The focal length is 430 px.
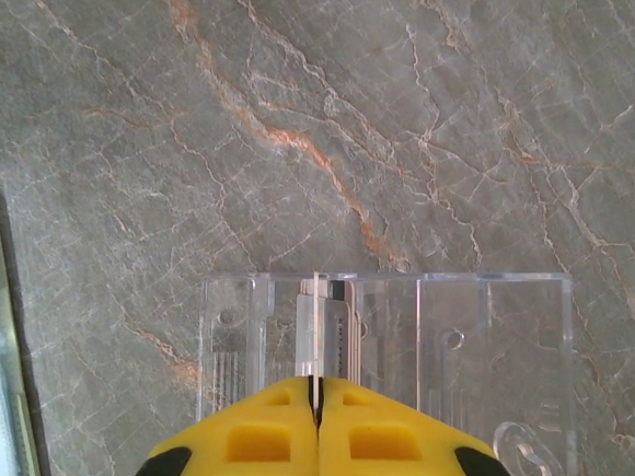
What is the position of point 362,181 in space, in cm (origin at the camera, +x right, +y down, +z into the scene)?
(2.1, -2.7, 20.0)

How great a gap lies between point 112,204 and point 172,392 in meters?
0.086

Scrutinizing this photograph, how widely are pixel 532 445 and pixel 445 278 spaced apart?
8.9 centimetres

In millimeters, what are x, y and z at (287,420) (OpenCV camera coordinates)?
(-5, 31, 71)

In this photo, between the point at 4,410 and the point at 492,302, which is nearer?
the point at 4,410

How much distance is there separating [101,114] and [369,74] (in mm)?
124

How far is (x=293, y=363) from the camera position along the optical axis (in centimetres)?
18.9

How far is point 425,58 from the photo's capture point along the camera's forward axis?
20.8 centimetres

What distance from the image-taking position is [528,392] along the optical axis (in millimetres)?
200

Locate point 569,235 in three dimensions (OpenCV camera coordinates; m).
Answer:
(0.124, -0.001, 0.208)

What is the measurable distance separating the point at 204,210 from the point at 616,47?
0.226m

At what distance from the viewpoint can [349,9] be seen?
0.677ft

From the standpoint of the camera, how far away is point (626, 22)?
22.2 centimetres

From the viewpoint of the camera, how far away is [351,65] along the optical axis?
204 mm

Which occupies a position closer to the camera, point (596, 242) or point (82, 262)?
point (82, 262)

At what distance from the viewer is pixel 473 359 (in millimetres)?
199

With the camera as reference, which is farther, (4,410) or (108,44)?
(108,44)

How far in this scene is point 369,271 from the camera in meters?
0.196

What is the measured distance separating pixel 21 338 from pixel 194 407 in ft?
0.255

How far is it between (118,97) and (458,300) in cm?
18.1

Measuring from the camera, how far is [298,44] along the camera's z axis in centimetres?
20.2
